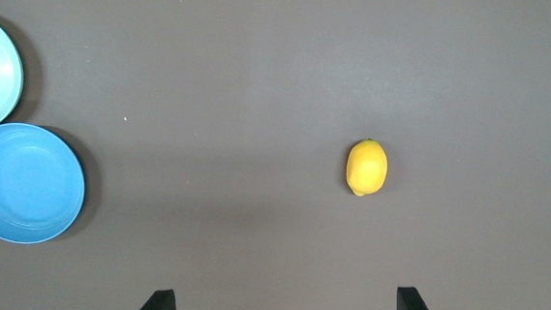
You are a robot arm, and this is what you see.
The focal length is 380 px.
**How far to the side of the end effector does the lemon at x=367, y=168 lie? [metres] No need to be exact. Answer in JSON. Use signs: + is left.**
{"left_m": -0.10}

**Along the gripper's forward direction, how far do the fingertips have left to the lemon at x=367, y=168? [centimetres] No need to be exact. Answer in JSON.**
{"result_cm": 41}

